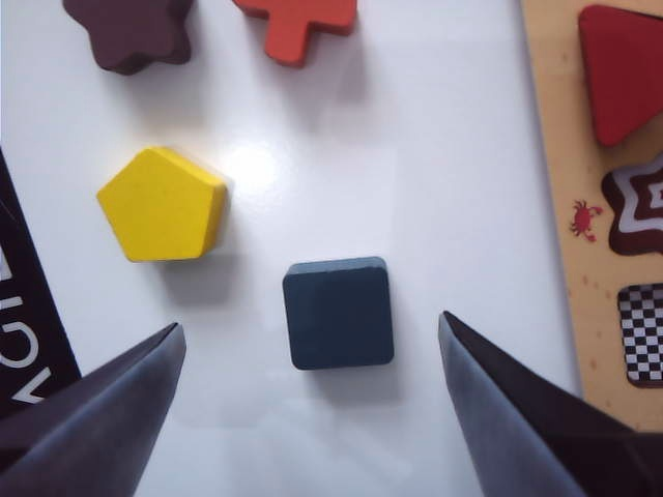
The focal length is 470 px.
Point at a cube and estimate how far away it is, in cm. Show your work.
Location: (337, 299)
Endpoints: (333, 261), (342, 367)
Size in the image = sqrt((342 - 333)^2 + (367 - 261)^2) = 106 px
True size ≈ 3.1 cm
Distance from the camera = focal length * true size / size in the image = 470 * 3.1 / 106 = 13.7 cm
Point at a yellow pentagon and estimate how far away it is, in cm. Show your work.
Location: (164, 202)
Endpoints: (125, 166), (205, 251)
Size in the image = sqrt((205 - 125)^2 + (251 - 166)^2) = 117 px
True size ≈ 3.1 cm
Distance from the camera = focal length * true size / size in the image = 470 * 3.1 / 117 = 12.5 cm
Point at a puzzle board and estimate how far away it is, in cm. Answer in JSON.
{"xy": [599, 273], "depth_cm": 13.6}
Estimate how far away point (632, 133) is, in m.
0.125
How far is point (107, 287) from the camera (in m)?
0.150
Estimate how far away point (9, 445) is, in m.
0.071
